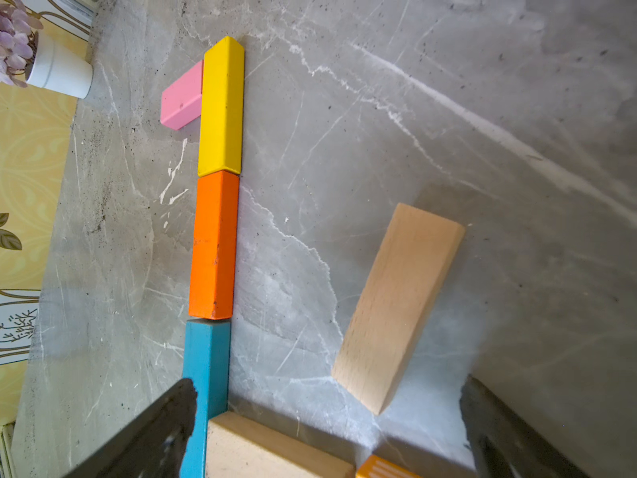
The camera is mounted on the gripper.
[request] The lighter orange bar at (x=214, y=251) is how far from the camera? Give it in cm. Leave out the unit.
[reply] 17.4
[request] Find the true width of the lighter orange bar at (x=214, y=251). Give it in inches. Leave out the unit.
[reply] 1.2
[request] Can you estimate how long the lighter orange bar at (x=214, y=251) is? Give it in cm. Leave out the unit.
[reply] 9.0
